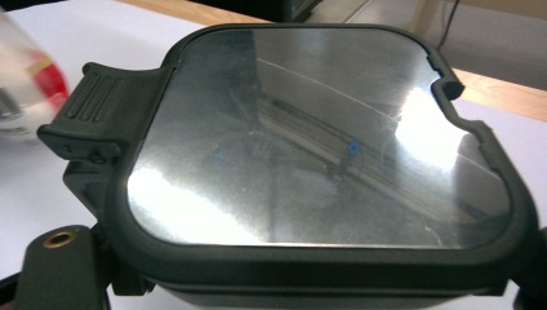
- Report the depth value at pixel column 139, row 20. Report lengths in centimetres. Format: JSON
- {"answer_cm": 36.3}
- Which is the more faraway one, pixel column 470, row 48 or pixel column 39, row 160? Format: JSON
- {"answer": "pixel column 470, row 48"}
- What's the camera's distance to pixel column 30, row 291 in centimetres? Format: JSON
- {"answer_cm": 5.3}
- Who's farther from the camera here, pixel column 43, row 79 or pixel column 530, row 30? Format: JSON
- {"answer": "pixel column 530, row 30"}
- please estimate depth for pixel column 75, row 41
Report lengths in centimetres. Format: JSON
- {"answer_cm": 33.1}
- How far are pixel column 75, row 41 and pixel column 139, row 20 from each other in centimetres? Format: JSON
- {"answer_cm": 8.1}
